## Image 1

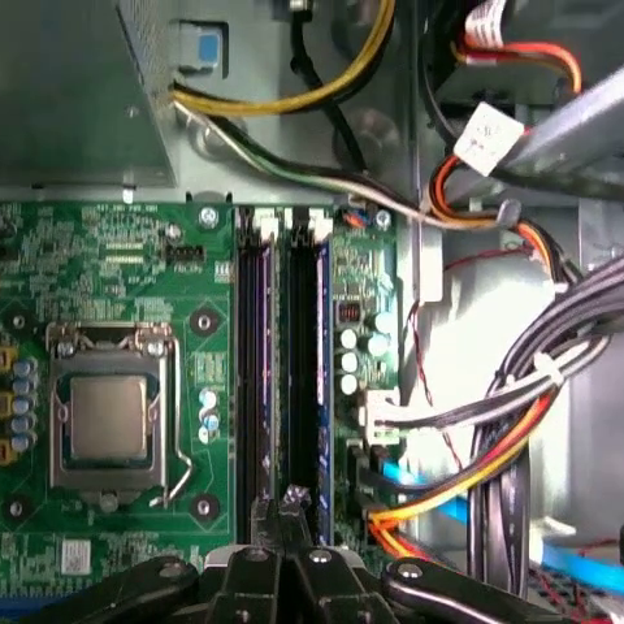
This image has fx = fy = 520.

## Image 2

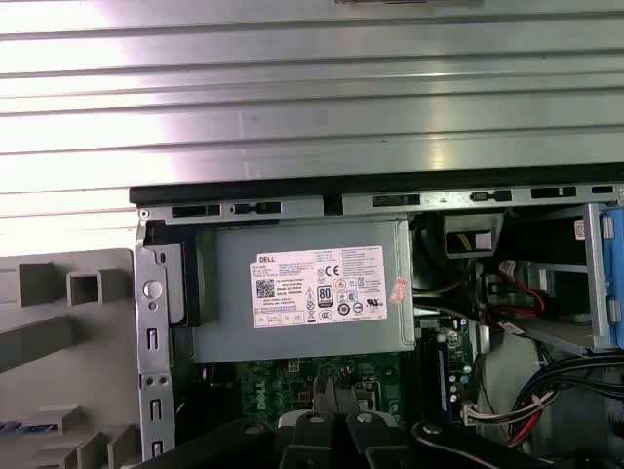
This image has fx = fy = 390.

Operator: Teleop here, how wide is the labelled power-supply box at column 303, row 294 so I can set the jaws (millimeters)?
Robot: 77 mm.
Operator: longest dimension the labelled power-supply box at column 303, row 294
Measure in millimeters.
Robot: 121 mm.
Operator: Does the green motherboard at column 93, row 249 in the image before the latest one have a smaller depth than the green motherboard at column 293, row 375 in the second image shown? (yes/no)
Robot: Yes.
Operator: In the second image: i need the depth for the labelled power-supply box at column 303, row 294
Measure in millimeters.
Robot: 224 mm.
